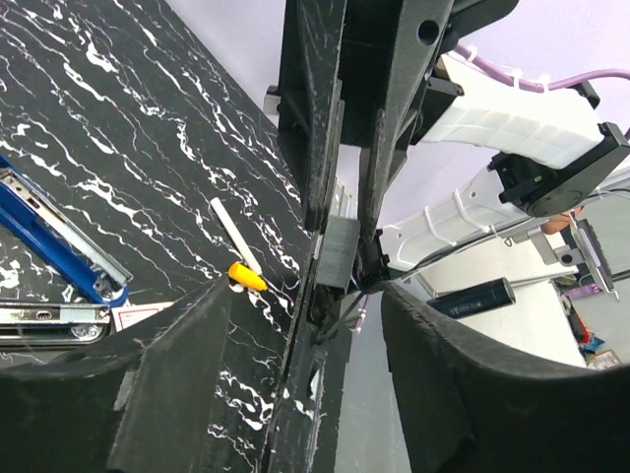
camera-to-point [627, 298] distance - 230 cm.
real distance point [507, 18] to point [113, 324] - 74 cm.
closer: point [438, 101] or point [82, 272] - Point [438, 101].
